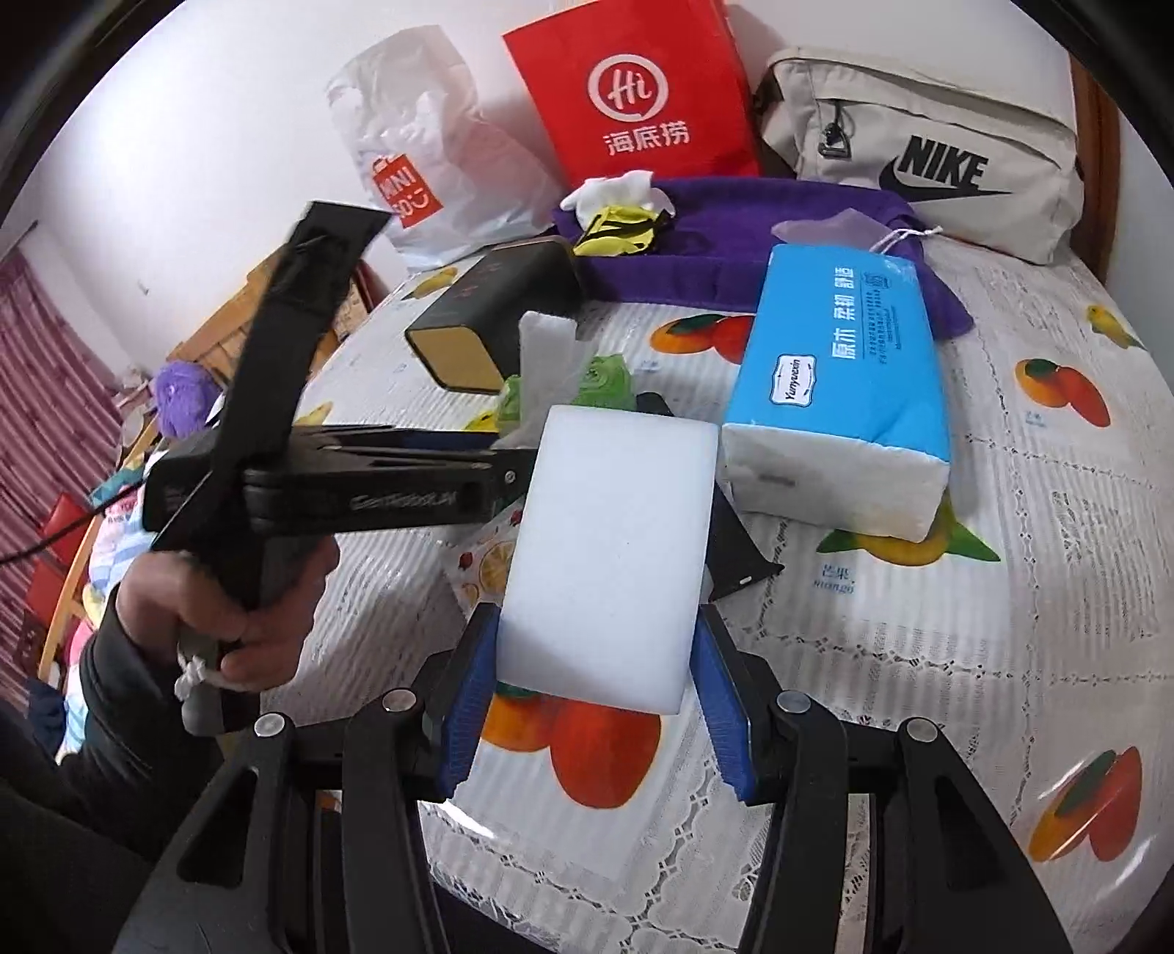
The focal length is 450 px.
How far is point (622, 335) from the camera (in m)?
0.30
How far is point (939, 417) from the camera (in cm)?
12.7
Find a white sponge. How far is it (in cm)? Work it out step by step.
Position in the image: (617, 558)
Edges: (582, 702), (644, 414)
Apparent size = √((644 - 582)² + (702 - 414)²) = 295 px
Actual size ≈ 8.2 cm
Distance from the camera = focal length × actual size / apparent size = 450 × 8.2 / 295 = 12.5 cm
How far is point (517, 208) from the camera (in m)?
0.46
